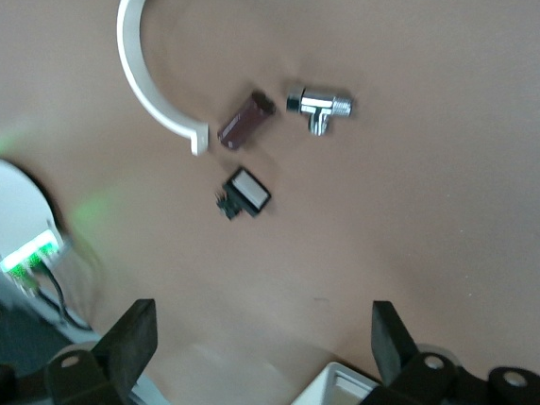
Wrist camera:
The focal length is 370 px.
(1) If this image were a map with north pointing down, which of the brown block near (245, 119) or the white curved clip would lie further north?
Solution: the brown block
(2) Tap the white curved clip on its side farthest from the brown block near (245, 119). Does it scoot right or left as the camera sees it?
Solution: right
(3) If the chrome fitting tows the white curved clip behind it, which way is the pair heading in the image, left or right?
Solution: right
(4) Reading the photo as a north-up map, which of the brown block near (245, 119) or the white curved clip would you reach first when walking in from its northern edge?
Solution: the white curved clip
